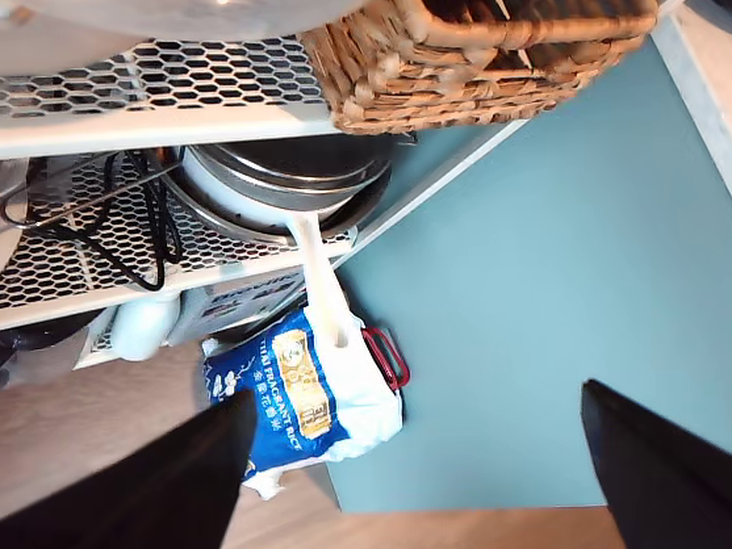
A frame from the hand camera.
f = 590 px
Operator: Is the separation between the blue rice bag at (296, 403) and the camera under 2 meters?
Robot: Yes
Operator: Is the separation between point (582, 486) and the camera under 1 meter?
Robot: Yes
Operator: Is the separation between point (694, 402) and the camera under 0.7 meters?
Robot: Yes
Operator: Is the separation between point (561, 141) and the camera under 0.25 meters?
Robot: No
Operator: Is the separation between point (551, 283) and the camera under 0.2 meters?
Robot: No
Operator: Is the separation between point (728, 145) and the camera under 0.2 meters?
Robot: No
